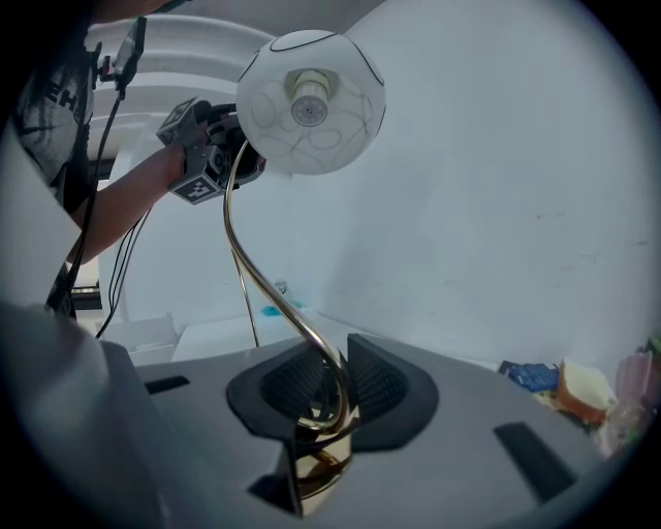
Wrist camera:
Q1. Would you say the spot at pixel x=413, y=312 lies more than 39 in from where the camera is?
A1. No

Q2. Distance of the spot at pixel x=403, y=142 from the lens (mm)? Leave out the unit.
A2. 372

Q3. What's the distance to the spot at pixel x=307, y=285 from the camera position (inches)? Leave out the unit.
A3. 30.9

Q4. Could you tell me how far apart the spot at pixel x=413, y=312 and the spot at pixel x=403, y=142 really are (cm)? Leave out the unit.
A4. 49.8

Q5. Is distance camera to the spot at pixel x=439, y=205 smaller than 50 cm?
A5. Yes

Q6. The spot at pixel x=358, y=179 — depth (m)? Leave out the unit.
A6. 0.516

